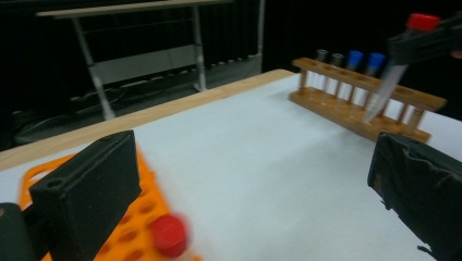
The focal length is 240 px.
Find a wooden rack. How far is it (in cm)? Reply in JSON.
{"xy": [336, 108], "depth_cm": 43.9}
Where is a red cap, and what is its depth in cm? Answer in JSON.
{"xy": [422, 22], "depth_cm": 21.7}
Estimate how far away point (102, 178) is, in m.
0.065
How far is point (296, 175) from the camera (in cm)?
31.9
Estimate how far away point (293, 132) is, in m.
0.406
